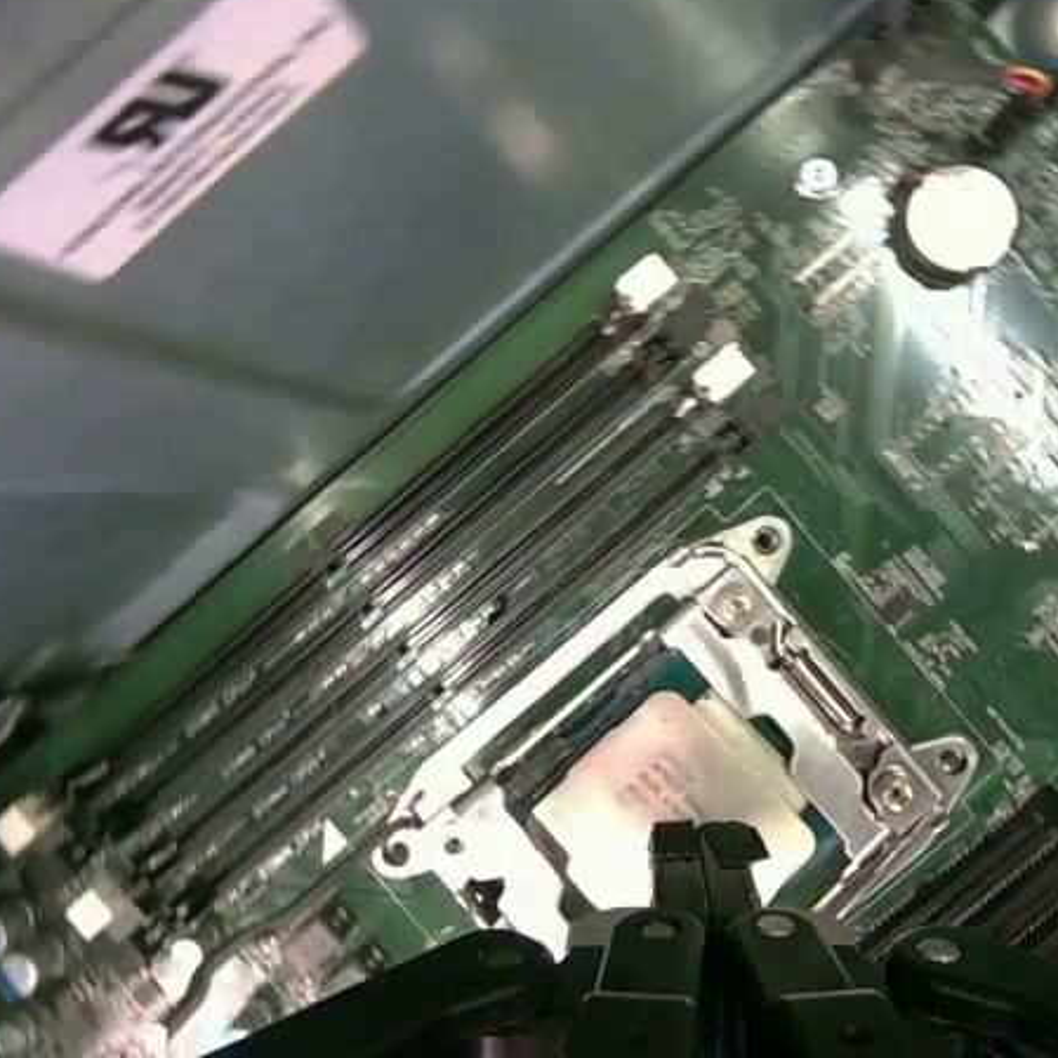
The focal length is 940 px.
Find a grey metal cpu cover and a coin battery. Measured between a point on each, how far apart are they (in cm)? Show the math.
Grey metal cpu cover: at (825, 701), depth: about 17.5 cm
Coin battery: at (960, 215), depth: about 17.2 cm
Difference in the image plane: about 9.3 cm
Depth difference = 17.5 - 17.2 = 0.3 cm
Distance = sqrt(difference in the image plane^2 + depth difference^2) = sqrt(9.3^2 + 0.3^2) = 9.3 cm
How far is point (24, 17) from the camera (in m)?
0.053
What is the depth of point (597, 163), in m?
0.146
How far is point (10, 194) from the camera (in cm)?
6.3
